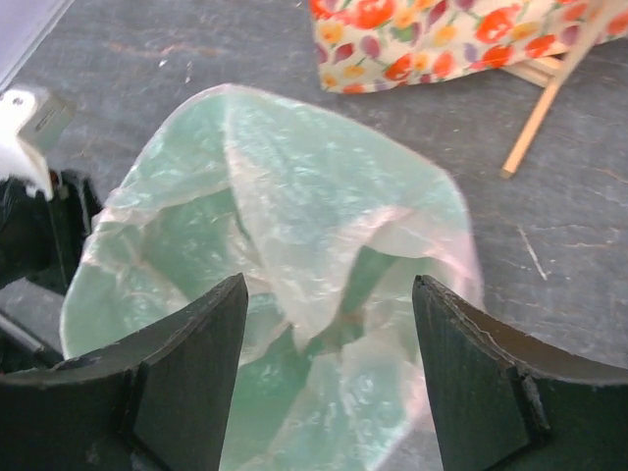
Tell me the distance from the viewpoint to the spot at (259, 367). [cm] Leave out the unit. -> 32.1
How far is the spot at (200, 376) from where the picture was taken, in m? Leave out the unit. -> 0.098
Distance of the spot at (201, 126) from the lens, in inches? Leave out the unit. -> 10.9
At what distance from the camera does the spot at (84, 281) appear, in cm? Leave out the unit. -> 26.0
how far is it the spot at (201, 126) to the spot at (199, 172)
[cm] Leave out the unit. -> 3.0
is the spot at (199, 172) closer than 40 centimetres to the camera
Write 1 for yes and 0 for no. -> 1
